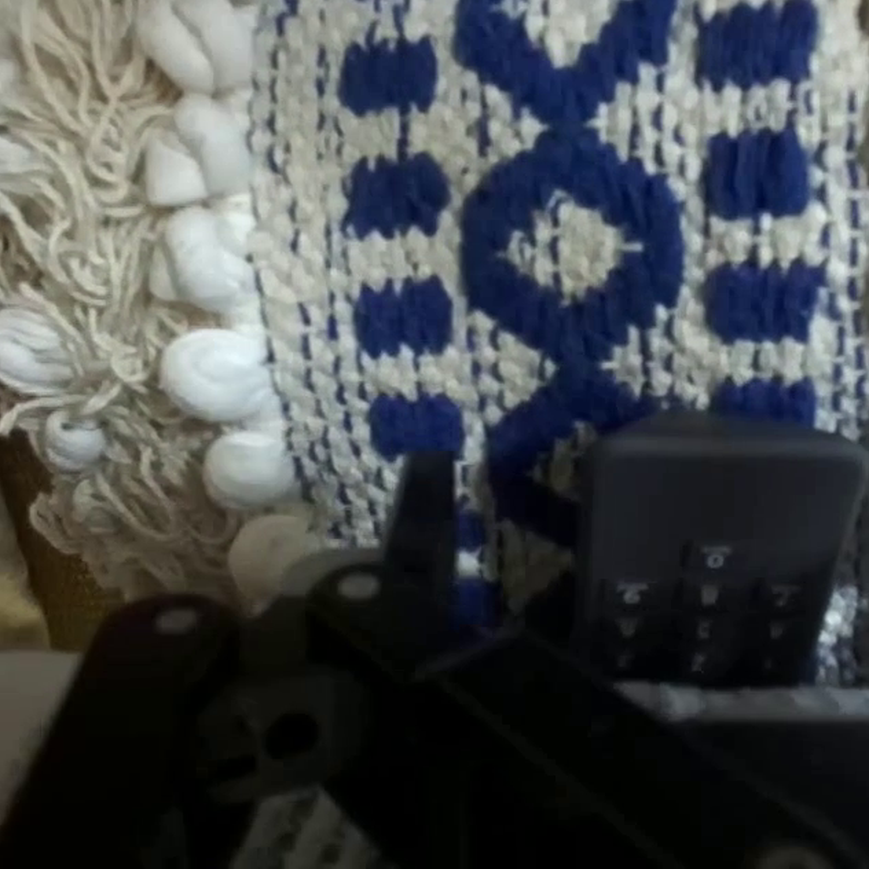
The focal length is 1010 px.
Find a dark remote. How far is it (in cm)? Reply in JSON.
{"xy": [723, 495], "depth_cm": 16.4}
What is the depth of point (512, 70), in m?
0.177
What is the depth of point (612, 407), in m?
0.188
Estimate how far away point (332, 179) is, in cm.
18.4
